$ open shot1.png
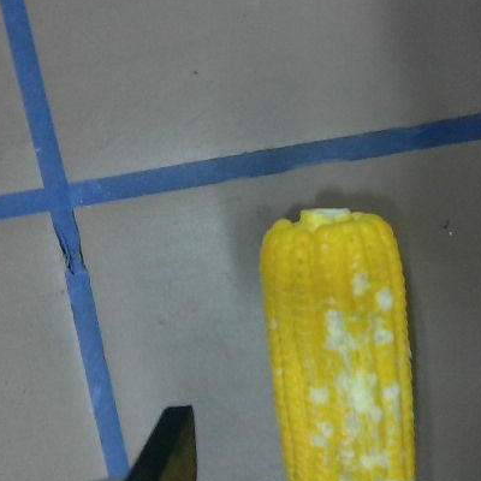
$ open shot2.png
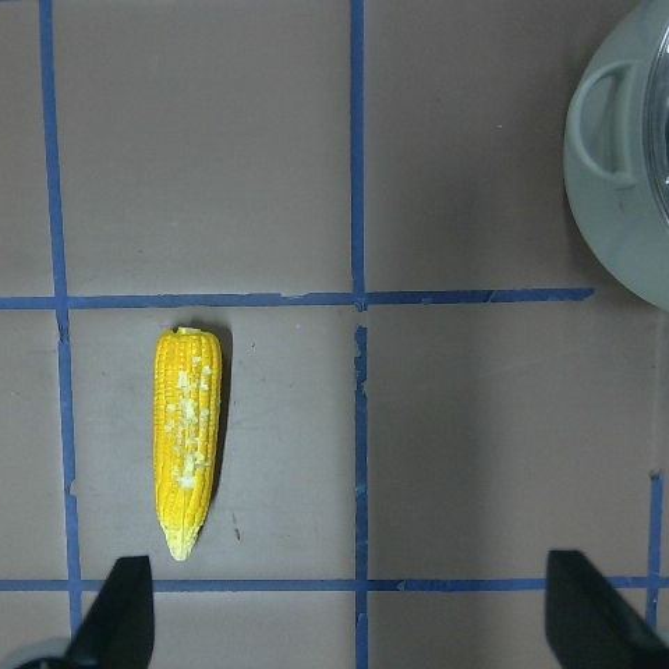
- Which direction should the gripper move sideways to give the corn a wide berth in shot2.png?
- Right.
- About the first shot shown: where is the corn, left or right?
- Right.
